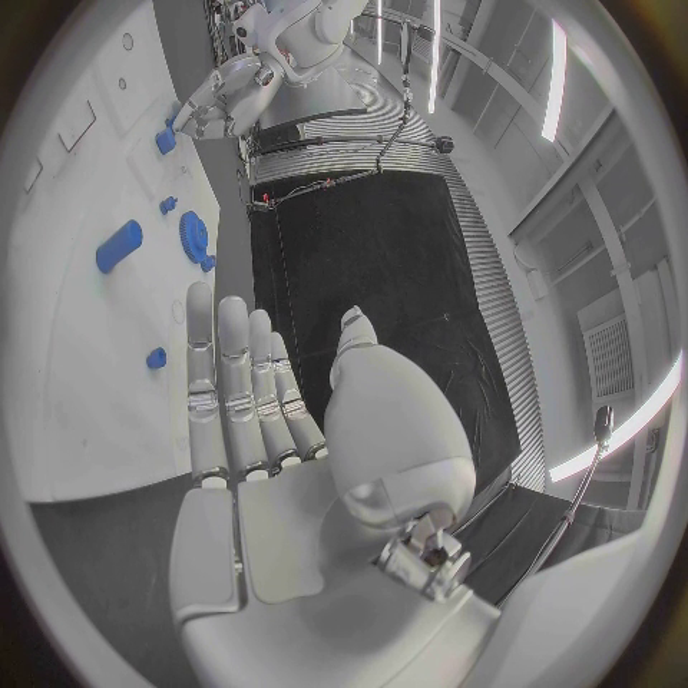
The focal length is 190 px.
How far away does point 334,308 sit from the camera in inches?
40.00

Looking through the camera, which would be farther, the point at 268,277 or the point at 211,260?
the point at 268,277

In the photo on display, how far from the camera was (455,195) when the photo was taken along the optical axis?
1342mm

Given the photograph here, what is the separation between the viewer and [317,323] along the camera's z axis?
3.297ft

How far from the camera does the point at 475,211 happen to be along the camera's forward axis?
4.477 ft

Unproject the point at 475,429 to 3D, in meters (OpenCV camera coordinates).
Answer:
(0.822, 0.411, 0.948)

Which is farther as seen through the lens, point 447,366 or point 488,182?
point 488,182

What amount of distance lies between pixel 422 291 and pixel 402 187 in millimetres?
634

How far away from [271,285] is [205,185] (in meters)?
0.735

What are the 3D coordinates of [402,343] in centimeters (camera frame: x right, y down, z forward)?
(34.4, -0.2, 100.7)

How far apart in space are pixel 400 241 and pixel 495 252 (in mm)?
1034

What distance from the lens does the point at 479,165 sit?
5.120 feet

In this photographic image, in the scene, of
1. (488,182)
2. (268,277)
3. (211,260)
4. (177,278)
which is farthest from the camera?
(488,182)

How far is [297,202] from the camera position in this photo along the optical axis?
1.046 metres

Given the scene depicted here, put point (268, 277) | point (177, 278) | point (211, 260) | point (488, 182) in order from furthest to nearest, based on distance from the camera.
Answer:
point (488, 182) > point (268, 277) > point (211, 260) > point (177, 278)

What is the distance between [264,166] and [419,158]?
1255mm

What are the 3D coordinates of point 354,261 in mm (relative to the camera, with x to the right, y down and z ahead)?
(94, -369, 1047)

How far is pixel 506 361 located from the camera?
112.1cm

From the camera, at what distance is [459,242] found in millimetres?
1177

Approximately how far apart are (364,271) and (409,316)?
1.044 feet

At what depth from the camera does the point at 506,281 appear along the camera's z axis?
1.262 m

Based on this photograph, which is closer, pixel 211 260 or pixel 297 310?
pixel 211 260

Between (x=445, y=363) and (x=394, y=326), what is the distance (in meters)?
0.348
